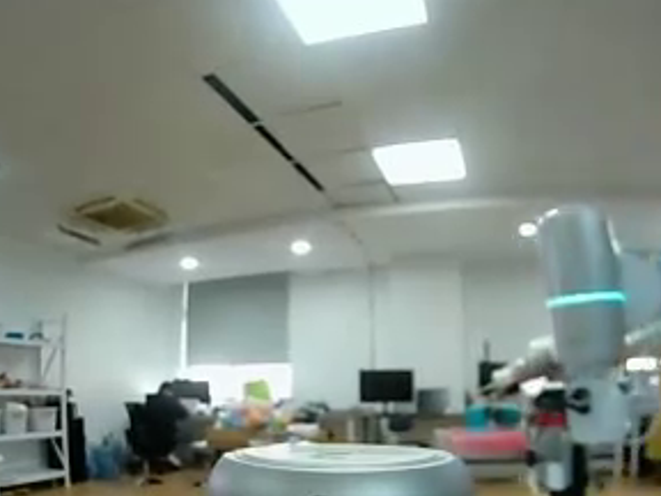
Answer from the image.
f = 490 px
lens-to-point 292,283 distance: 5.60 meters
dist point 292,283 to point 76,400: 2.80 meters
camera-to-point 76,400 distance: 4.61 meters
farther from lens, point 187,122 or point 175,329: point 175,329
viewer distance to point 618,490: 3.09 meters
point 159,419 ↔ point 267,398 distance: 3.37 meters
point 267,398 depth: 2.46 meters
